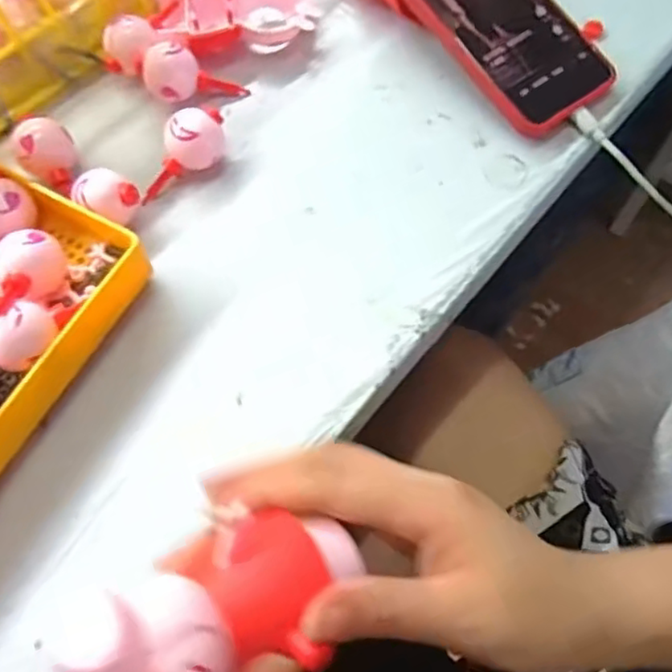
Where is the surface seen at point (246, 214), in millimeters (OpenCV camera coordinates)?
(-53, -72, 379)

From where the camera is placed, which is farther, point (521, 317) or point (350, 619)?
point (521, 317)

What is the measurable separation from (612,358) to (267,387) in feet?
0.982

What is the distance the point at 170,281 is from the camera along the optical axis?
0.361 meters

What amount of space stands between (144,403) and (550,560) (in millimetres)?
214

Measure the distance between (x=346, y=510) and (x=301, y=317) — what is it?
0.143m

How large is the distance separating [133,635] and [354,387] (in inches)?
7.08

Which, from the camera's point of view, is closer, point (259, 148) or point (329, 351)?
point (329, 351)

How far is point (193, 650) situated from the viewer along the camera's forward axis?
18.2 centimetres

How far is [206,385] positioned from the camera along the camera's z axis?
13.35 inches

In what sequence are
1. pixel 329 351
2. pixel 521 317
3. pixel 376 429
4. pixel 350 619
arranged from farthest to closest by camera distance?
pixel 521 317 → pixel 376 429 → pixel 329 351 → pixel 350 619

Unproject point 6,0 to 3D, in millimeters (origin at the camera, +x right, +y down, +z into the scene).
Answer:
(-203, -207, 394)

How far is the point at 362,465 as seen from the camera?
0.243 m

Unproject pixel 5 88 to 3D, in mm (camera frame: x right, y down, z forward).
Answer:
(-210, -158, 406)

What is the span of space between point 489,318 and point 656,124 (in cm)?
38.5

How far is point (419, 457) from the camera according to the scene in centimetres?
46.0

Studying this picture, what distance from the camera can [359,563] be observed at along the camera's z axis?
0.226 meters

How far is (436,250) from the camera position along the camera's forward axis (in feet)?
1.191

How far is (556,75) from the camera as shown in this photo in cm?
38.4

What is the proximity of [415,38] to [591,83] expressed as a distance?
0.118 metres

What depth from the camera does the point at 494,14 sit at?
0.392 m

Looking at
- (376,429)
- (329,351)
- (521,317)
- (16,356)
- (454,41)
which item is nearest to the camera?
(16,356)
